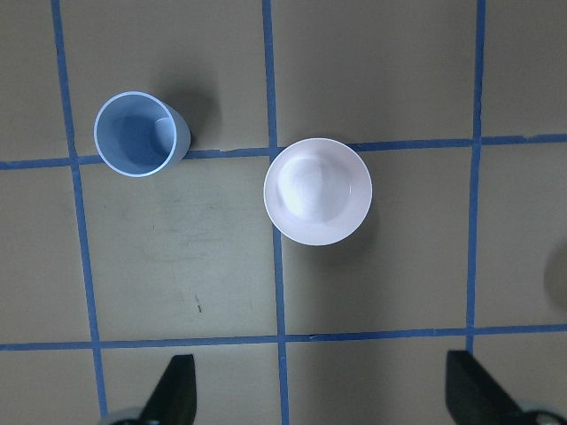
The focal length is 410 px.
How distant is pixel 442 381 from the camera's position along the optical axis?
1.754 ft

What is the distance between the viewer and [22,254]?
51.4 cm

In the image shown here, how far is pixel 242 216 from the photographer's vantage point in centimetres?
50.3

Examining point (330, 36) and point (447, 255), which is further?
point (447, 255)

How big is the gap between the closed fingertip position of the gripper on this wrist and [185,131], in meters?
0.36

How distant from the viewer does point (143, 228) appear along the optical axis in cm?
50.8

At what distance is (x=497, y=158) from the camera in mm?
488

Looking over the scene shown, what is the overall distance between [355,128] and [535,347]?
0.36 m

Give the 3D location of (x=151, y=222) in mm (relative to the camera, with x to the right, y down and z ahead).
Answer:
(-165, 10, 506)

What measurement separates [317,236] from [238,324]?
159 millimetres

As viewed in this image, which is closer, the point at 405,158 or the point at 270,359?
the point at 405,158

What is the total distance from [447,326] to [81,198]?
485 millimetres

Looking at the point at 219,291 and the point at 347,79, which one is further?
the point at 219,291

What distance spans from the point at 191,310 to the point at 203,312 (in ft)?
0.05

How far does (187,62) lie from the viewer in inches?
18.74

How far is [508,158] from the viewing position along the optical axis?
0.49 m

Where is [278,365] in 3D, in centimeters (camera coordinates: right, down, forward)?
(-0.9, 19.6, 53.3)

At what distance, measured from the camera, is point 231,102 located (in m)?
0.48

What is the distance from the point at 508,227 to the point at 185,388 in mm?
480

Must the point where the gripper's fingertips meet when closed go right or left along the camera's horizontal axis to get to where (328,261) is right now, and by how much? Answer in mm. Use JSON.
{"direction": "right", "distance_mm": 40}

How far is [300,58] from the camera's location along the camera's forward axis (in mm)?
473

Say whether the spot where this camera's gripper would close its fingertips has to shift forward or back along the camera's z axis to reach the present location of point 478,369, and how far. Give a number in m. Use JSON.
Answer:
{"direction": "back", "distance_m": 0.032}

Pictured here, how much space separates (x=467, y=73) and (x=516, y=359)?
0.37 meters

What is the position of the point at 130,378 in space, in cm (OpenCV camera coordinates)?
(-20.4, 21.6, 53.9)

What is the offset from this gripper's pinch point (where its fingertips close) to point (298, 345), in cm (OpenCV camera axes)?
(0.3, 11.2, 36.9)
